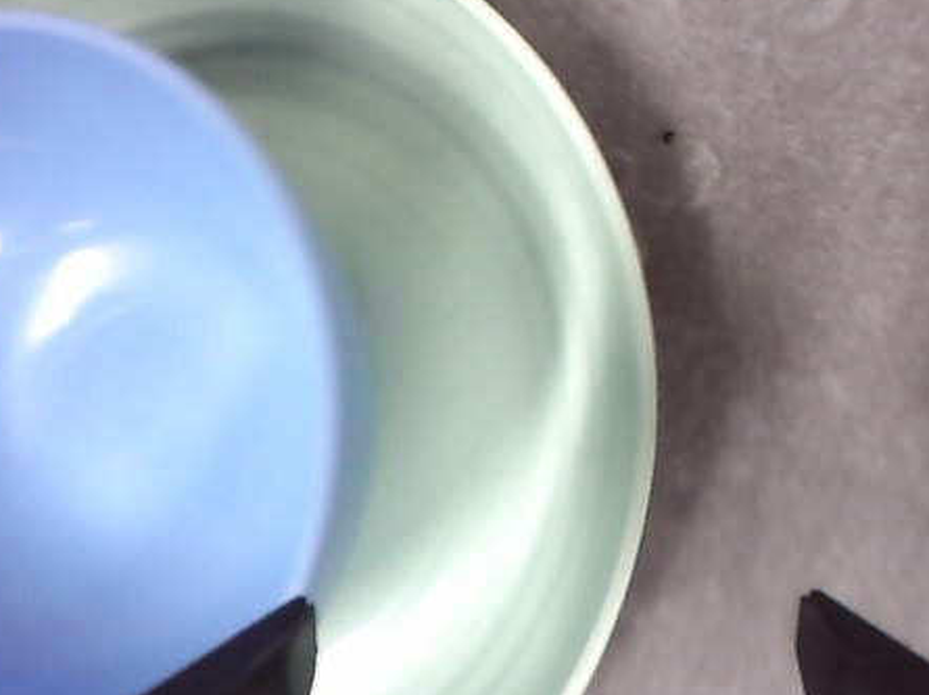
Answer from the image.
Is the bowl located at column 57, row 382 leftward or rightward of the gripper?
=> left
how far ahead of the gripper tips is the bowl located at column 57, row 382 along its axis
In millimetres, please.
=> approximately 98 millimetres
